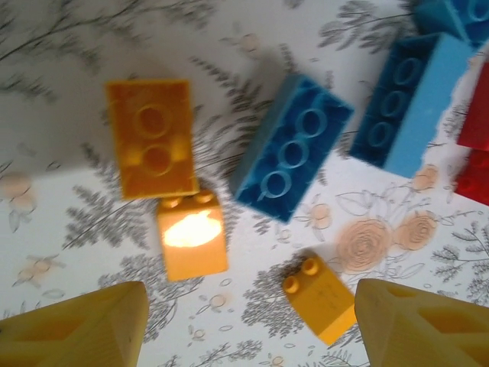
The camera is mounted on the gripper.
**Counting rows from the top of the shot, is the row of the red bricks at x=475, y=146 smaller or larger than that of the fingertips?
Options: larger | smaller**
smaller

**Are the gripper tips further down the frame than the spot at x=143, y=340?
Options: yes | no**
no

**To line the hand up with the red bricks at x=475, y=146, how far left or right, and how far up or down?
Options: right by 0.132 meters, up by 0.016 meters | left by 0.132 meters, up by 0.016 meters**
right by 0.132 meters, up by 0.016 meters

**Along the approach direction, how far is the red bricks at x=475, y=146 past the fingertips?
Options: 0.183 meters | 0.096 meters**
0.096 meters

